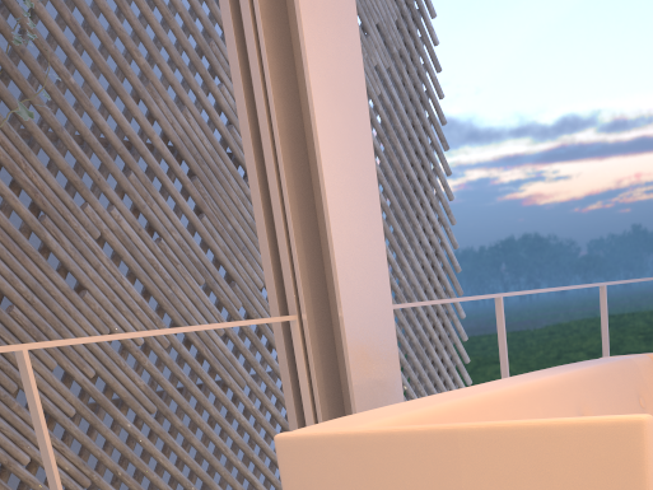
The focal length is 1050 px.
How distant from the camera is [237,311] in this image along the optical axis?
14.2 ft

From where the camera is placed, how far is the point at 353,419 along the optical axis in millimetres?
1412

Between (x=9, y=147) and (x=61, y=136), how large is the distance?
229 millimetres

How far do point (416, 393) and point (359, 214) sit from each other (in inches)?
145

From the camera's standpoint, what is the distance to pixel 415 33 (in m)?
5.88

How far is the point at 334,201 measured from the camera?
1946mm

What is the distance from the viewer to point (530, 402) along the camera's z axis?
1633mm

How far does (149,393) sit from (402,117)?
2.34 meters

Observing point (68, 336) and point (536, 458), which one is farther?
point (68, 336)

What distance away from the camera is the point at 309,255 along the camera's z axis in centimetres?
200

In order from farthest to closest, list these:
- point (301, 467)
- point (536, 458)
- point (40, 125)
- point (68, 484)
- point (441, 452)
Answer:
1. point (40, 125)
2. point (68, 484)
3. point (301, 467)
4. point (441, 452)
5. point (536, 458)

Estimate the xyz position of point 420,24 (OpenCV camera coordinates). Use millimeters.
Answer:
(467, -945, 5946)

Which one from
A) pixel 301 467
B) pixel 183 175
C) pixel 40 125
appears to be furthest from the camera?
pixel 183 175

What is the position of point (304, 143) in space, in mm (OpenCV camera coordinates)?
(-32, -152, 2037)

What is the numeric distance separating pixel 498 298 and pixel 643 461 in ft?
4.91

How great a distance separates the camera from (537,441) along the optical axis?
113cm

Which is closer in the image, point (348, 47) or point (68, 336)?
point (348, 47)

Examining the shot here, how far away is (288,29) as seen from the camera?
205 cm

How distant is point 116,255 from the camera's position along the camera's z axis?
3.92 metres

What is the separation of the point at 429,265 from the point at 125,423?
7.86 feet

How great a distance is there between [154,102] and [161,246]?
0.44 meters

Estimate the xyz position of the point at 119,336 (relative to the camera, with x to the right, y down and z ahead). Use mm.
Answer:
(-300, 126, 1662)

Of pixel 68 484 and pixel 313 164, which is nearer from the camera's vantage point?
pixel 313 164
